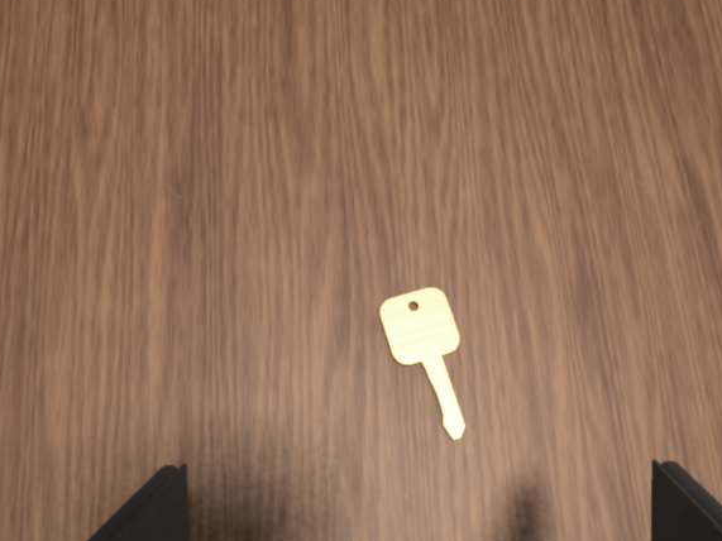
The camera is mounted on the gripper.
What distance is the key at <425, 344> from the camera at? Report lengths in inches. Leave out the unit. 10.2
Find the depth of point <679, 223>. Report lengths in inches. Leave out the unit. 11.1
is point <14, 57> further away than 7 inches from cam yes
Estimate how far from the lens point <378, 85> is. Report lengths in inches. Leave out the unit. 11.5
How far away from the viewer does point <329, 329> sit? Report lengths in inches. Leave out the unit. 10.3
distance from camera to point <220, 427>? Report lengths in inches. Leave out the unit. 9.9
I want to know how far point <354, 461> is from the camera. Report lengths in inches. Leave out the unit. 9.8
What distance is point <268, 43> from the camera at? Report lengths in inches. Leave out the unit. 11.7
